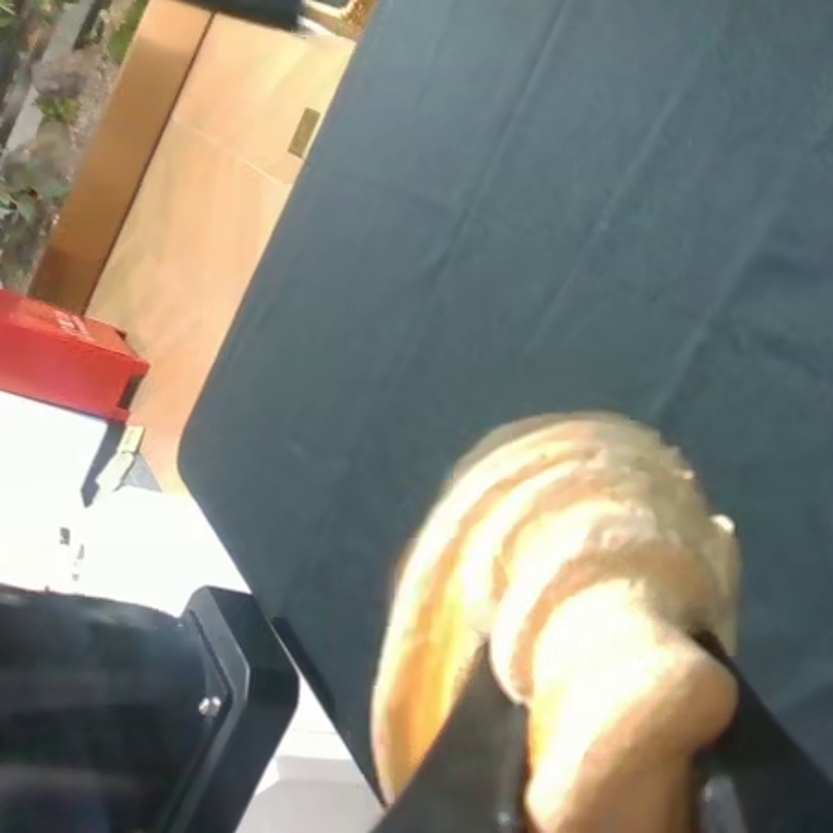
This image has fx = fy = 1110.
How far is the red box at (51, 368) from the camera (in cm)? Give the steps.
Real span ~ 26.6 cm
Opposite edges: (42, 401), (69, 311)
Span in the image = sqrt((69 - 42)**2 + (401 - 311)**2) = 94 px
Depth = focal length * real span / span in the image = 1110 * 26.6 / 94 = 314.1 cm
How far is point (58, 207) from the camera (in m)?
3.415
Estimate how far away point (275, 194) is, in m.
2.702
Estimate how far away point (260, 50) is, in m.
3.022
